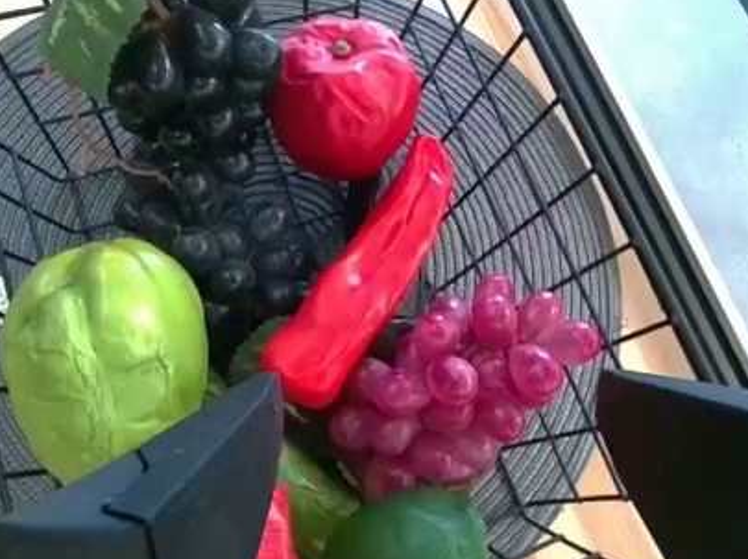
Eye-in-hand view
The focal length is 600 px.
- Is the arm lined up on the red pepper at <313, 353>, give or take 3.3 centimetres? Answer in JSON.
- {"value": false}
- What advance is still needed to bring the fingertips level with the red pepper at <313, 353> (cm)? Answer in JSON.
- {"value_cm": 10}
